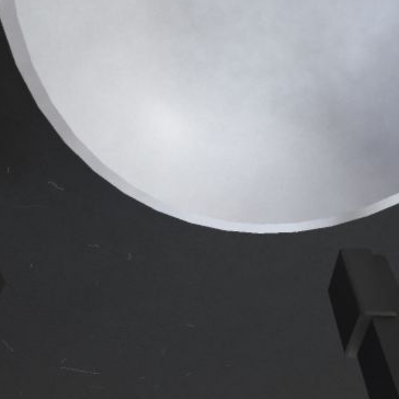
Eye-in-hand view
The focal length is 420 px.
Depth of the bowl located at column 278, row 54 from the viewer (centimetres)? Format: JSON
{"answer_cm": 9.8}
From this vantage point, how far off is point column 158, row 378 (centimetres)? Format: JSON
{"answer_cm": 20.7}
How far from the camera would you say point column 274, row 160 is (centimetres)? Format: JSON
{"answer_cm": 10.7}
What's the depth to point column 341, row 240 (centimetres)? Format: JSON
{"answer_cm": 14.5}
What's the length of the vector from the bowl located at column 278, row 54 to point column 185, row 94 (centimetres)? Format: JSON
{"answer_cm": 2.4}
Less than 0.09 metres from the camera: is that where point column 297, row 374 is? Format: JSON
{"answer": false}
